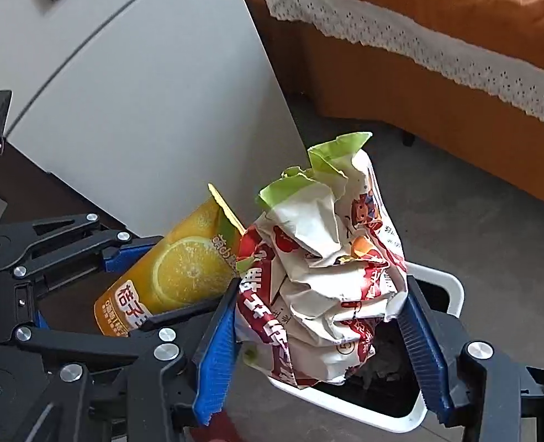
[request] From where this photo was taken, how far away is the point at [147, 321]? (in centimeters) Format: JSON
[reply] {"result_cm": 12.7}
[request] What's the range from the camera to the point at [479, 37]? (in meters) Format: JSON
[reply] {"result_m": 0.337}
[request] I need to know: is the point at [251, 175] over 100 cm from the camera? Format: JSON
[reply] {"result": false}
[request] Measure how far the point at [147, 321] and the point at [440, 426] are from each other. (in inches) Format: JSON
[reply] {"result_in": 25.8}
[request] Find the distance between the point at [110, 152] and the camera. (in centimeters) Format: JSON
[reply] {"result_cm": 37.0}
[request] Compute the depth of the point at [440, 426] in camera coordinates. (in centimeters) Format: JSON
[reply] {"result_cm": 52.1}
